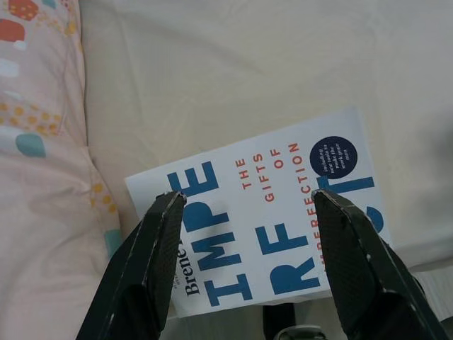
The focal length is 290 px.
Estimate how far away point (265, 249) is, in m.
0.252
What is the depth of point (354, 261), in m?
0.077
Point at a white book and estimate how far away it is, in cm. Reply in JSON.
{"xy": [269, 212], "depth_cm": 24.9}
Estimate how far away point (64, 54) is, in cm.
32.5
